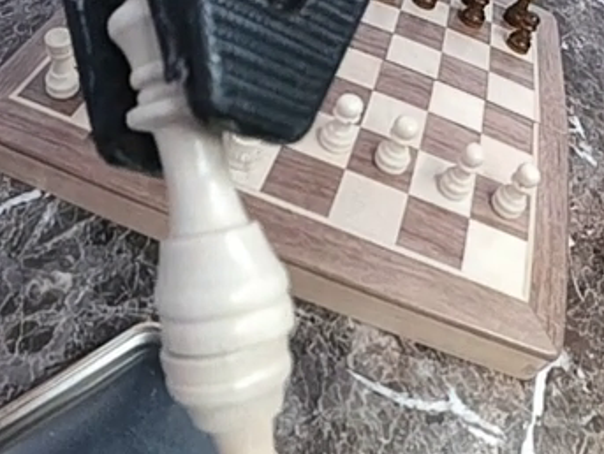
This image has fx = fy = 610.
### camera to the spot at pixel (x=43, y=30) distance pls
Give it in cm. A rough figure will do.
28 centimetres

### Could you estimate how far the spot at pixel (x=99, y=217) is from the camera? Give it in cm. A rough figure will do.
26 centimetres

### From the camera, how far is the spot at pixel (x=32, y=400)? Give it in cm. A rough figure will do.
20 centimetres

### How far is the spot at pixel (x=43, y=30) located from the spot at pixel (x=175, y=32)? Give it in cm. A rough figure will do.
26 centimetres

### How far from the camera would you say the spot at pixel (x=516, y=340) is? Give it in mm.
237 millimetres

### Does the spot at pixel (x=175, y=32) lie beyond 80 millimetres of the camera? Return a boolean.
false

